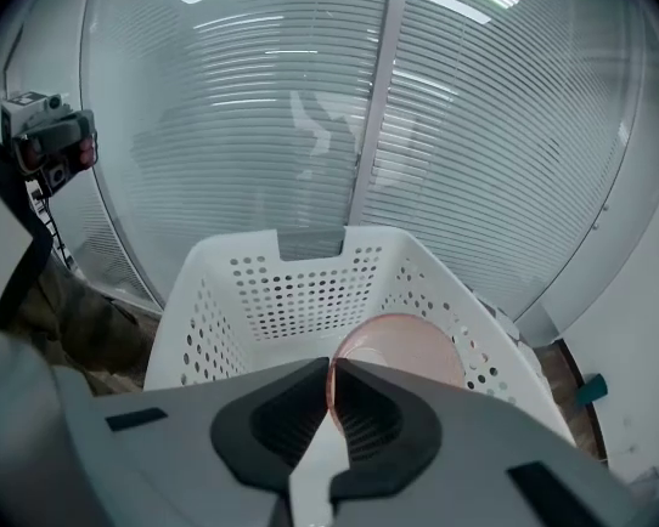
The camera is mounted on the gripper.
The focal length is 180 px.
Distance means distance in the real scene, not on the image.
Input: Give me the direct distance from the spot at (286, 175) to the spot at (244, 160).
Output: Around 124 millimeters.
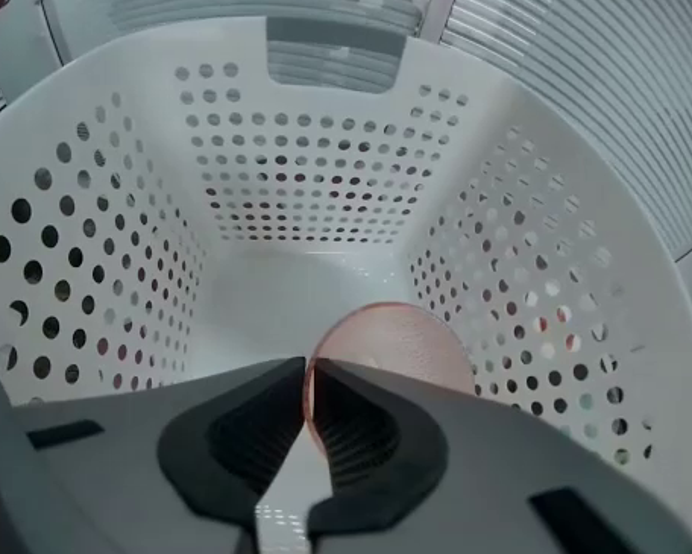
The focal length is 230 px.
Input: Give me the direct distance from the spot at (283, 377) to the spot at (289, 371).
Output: Around 4 millimeters.
